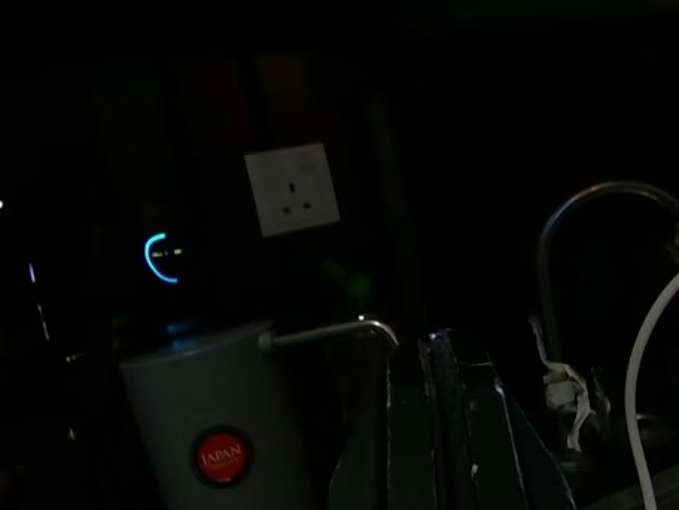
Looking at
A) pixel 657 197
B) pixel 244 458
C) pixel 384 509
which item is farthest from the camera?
pixel 657 197

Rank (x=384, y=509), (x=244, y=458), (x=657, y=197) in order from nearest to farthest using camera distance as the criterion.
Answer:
(x=384, y=509) → (x=244, y=458) → (x=657, y=197)

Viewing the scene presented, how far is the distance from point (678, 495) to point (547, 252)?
11.20 inches

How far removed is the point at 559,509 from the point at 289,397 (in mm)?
441

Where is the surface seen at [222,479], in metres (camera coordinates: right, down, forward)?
(-0.086, 0.165, 0.450)

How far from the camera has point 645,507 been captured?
58.0 centimetres

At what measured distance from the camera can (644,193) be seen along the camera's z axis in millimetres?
621

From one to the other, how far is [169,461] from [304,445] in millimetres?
107

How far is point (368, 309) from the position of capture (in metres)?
0.563

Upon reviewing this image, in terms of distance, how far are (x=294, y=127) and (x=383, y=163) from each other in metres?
0.100

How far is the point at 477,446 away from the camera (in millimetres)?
74

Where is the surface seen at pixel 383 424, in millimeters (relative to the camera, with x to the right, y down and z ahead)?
(6, 22, 80)

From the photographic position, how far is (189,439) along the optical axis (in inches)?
17.78

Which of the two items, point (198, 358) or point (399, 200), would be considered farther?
point (399, 200)

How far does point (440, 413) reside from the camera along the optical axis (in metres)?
0.082

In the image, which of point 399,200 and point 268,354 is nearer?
point 268,354

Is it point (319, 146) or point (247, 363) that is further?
point (319, 146)

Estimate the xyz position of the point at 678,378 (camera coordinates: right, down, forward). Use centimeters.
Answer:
(41.9, 15.2, 72.4)

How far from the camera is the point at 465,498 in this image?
68 mm

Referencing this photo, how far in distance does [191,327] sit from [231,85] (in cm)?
23.8

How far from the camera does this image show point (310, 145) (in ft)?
2.049

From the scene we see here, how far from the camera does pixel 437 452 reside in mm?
75
